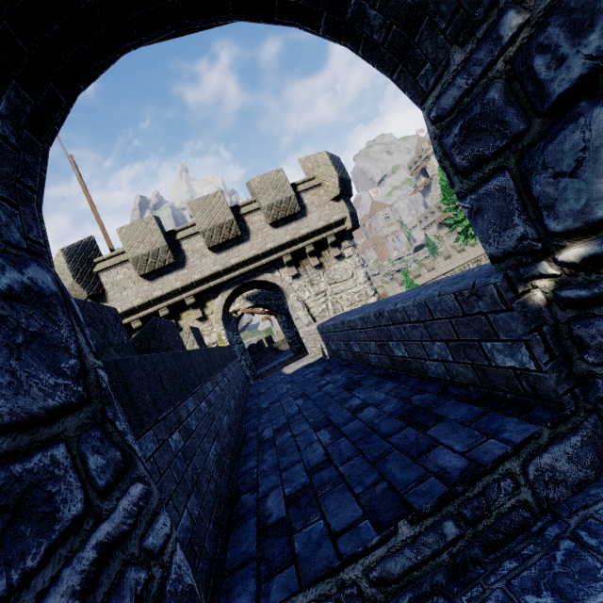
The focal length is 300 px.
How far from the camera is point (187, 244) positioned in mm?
11273

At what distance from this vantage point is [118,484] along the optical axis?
148 centimetres

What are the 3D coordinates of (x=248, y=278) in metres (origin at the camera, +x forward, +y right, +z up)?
(11.83, -2.09, 0.91)

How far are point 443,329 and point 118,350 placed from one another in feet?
12.3

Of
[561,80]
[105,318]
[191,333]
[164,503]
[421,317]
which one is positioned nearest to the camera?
[561,80]

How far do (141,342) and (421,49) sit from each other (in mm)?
5930

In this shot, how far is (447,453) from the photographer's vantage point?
2.25 meters

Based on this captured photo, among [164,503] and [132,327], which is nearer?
[164,503]

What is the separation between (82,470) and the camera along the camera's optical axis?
1.29 m

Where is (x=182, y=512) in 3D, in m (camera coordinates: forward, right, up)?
(2.05, -0.81, -1.43)

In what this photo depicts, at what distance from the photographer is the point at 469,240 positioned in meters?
34.2

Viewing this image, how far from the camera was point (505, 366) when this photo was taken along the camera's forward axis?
243cm

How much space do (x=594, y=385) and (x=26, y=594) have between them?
300 cm

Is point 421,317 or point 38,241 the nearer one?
point 38,241

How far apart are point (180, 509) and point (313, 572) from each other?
0.95 m

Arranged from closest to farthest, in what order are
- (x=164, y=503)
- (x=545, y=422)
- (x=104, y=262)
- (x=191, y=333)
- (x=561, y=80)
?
(x=561, y=80), (x=164, y=503), (x=545, y=422), (x=191, y=333), (x=104, y=262)

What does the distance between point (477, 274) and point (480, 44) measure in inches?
67.0

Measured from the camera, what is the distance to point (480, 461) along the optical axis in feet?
6.62

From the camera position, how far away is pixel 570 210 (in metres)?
1.70

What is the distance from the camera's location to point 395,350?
430 cm

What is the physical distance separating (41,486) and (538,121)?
9.30 ft

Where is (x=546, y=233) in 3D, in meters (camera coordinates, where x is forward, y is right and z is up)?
(1.87, 1.52, 0.42)
